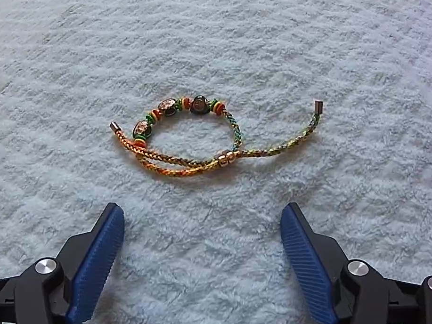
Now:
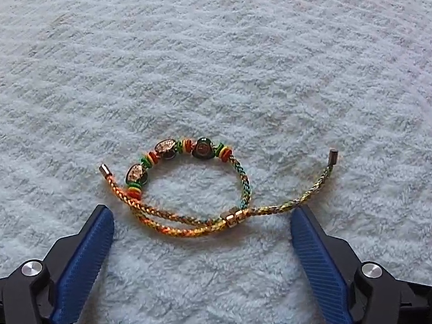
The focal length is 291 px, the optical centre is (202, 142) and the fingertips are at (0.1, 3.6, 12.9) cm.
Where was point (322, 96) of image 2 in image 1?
[306, 57]
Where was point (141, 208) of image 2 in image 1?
[144, 153]
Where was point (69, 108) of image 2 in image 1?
[83, 82]
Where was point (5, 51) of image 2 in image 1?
[19, 41]
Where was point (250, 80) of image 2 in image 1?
[241, 48]
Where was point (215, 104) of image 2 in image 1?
[210, 70]
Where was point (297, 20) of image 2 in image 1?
out of view
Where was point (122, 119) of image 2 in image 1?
[129, 87]
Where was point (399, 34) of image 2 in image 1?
[382, 4]
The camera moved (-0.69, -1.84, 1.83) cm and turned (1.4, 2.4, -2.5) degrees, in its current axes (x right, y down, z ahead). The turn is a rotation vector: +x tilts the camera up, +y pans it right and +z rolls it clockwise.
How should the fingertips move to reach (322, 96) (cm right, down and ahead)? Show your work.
Same point in image 1: (306, 57)
Lens distortion: noticeable, but triangulation still works here
Corrected for the turn = (306, 57) rotated by (-1.4, -2.4, 2.5) degrees = (295, 70)
Shift in x = 295 − 322 = -27 px
Pixels from centre = 295 − 202 = 93 px
Depth = (focal length × move right − pixels from centre × move ahead) ÷ shift = (291 × (-0.69) − 93 × 1.83) ÷ (-27) = (-200.79 − 170.19) ÷ (-27) = -370.98 ÷ (-27) = 13.7 cm
Right of the camera ≈ 6.1 cm
Down from the camera ≈ -2.4 cm
From the fingertips = (right, down, depth) − fingertips = (6.1, -2.4, 13.7) − (0.1, 3.6, 12.9) = (6.0, -6.0, 0.8) cm
Between the fingers? no
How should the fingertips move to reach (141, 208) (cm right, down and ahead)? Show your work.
Same point in image 1: (144, 153)
Lens distortion: small
Corrected for the turn = (144, 153) rotated by (-1.4, -2.4, 2.5) degrees = (131, 157)
Shift in y = 157 − 208 = -51 px
Pixels from centre = 157 − 142 = 15 px
Depth = (focal length × move down − pixels from centre × move ahead) ÷ shift = (291 × (-1.84) − 15 × 1.83) ÷ (-51) = (-535.44 − 27.45) ÷ (-51) = -562.89 ÷ (-51) = 11.0 cm
Right of the camera = (x − centre x) × depth ÷ focal length = (141 − 202) × 11.0 ÷ 291 = -2.3 cm
Down from the camera = (y − centre y) × depth ÷ focal length = (208 − 142) × 11.0 ÷ 291 = 2.5 cm
From the fingertips = (right, down, depth) − fingertips = (-2.3, 2.5, 11.0) − (0.1, 3.6, 12.9) = (-2.4, -1.1, -1.9) cm
Between the fingers? maybe
